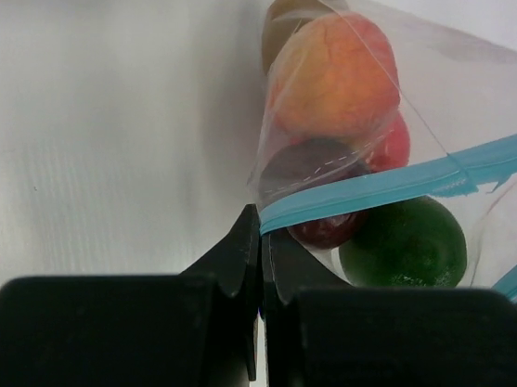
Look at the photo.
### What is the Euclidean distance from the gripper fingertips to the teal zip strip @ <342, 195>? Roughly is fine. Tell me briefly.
Estimated at 38 mm.

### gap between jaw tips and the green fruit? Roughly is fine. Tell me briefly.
I'd put it at 68 mm.

